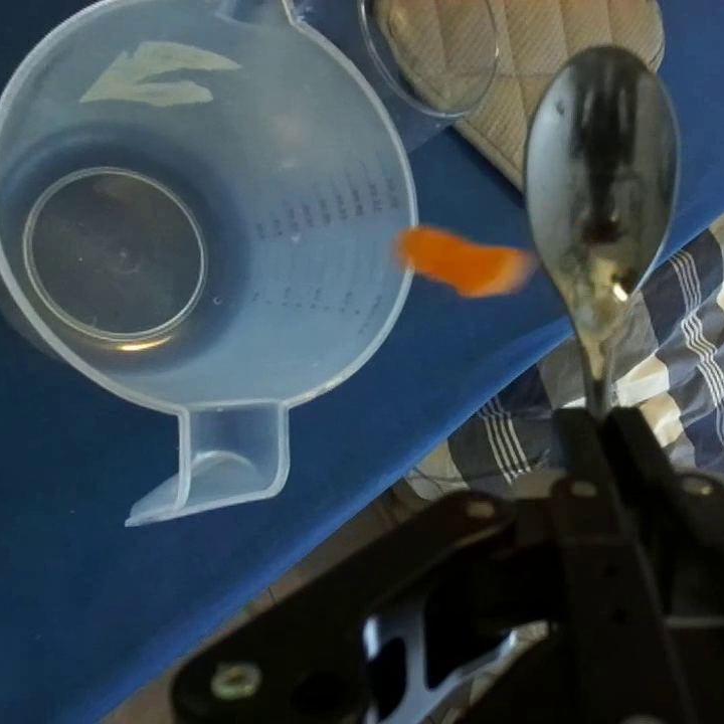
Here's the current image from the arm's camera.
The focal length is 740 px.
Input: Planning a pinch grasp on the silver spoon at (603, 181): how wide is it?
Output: 3.2 cm
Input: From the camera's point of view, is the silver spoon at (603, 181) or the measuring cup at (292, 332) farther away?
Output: the measuring cup
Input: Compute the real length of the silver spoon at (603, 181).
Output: 7.4 cm
